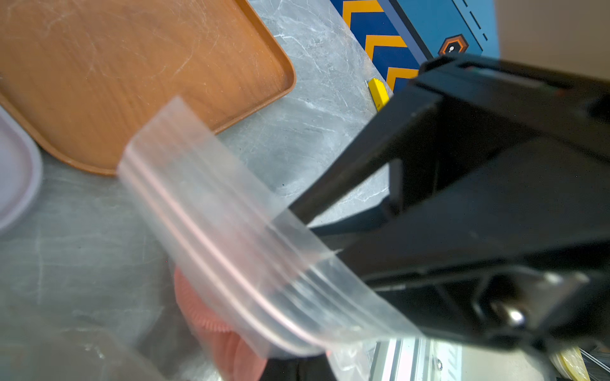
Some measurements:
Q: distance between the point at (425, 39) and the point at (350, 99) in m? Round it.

0.25

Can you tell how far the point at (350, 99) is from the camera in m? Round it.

0.33

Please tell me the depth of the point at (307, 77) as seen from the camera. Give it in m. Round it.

0.29

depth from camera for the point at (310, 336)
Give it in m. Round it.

0.07

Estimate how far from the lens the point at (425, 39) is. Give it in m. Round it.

0.43

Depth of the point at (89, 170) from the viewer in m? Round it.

0.12

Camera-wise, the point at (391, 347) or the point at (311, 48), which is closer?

point at (391, 347)

